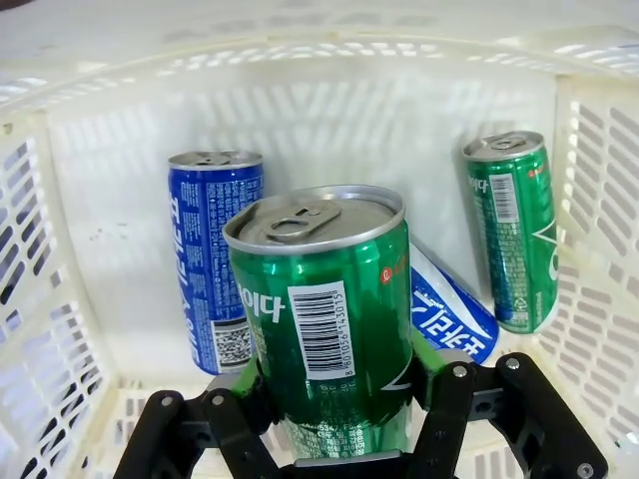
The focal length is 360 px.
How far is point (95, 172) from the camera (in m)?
0.21
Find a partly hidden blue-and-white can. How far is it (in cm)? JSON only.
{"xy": [449, 316], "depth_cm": 20.7}
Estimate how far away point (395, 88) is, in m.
0.20
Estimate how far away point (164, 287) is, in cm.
24.3
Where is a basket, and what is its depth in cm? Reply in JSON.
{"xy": [357, 90], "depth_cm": 20.0}
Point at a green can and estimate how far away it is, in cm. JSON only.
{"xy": [320, 253], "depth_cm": 9.2}
